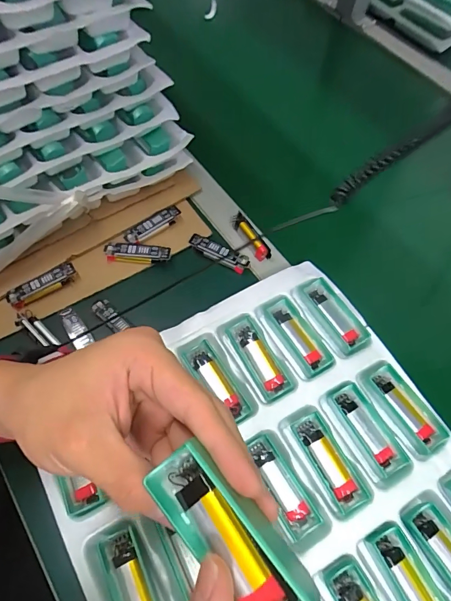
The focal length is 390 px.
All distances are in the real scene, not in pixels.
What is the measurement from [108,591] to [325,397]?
0.23 meters

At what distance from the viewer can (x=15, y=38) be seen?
31.2 cm

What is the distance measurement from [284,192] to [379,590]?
596mm

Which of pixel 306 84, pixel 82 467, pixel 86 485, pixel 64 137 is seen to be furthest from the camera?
pixel 306 84

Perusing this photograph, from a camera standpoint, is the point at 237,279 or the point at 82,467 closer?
the point at 82,467

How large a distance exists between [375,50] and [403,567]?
0.79m

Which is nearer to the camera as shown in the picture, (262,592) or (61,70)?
(262,592)

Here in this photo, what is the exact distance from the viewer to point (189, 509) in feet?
0.50

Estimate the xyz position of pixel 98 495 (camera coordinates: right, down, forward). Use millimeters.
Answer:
(-100, 155, 299)

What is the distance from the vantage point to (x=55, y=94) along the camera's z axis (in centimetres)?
35.6

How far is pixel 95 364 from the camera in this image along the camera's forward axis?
7.05 inches

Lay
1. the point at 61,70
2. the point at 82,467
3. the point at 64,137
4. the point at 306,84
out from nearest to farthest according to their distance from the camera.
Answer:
1. the point at 82,467
2. the point at 61,70
3. the point at 64,137
4. the point at 306,84

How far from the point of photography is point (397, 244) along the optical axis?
2.803ft

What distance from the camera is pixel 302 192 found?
70.5 centimetres

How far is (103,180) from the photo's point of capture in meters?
0.42

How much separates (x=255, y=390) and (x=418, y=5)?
0.70 m

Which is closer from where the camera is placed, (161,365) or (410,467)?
(161,365)

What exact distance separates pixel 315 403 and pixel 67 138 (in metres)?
0.35

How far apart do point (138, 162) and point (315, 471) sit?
0.36 metres

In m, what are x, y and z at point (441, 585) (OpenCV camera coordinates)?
(0.162, 0.215, 0.273)

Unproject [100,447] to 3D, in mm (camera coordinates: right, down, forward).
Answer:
(-53, 64, 162)

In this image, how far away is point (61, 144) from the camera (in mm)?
393

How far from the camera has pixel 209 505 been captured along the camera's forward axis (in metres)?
0.15
